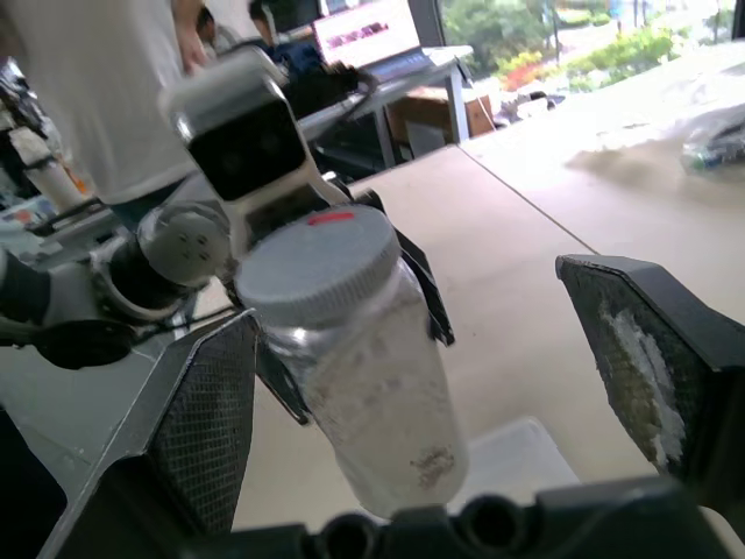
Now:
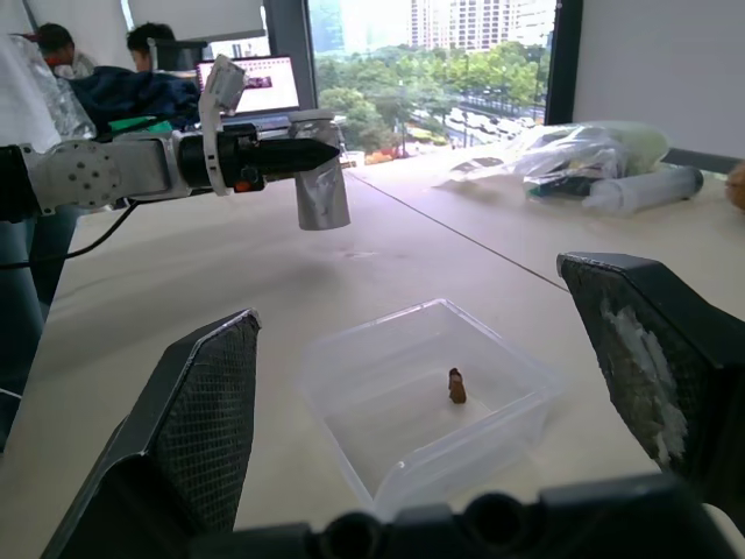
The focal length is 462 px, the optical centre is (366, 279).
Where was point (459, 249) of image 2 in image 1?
hidden
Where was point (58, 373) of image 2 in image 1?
hidden
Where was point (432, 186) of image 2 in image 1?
[562, 163]
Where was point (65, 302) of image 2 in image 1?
hidden
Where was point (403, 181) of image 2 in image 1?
[525, 156]
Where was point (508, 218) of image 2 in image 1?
[656, 214]
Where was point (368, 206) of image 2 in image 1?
[479, 208]
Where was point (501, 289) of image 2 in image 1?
hidden
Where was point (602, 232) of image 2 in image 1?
out of view
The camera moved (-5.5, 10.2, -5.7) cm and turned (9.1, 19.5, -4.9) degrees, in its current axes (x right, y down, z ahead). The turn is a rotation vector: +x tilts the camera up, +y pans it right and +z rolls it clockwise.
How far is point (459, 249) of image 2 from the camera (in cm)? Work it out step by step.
Match in image 1: hidden, so can't triangulate
Depth by eye: about 48.1 cm
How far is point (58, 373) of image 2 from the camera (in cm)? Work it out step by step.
Match in image 1: hidden, so can't triangulate
Depth by eye: about 33.4 cm
